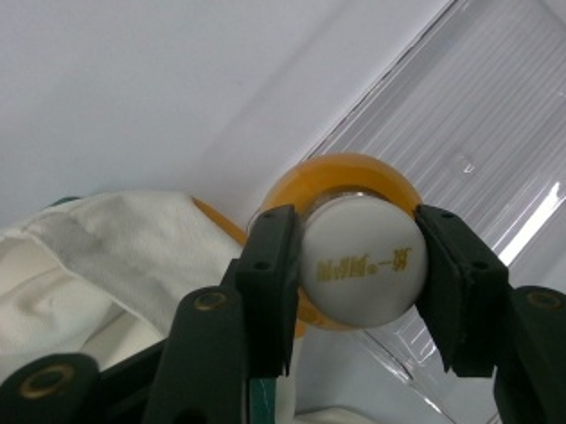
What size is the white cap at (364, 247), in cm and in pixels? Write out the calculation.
True size ≈ 3.0 cm
Endpoints: (360, 325), (368, 196)
Apparent size = √((368 − 360)² + (325 − 196)²) = 129 px
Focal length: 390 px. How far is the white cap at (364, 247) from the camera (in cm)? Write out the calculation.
Depth = focal length × true size ÷ apparent size = 390 × 3.0 ÷ 129 = 9.1 cm
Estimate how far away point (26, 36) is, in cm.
23.3
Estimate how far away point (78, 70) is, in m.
0.24
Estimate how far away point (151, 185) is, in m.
0.24
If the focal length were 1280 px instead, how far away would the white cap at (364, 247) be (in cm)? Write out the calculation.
Depth = focal length × true size ÷ apparent size = 1280 × 3.0 ÷ 129 = 29.8 cm
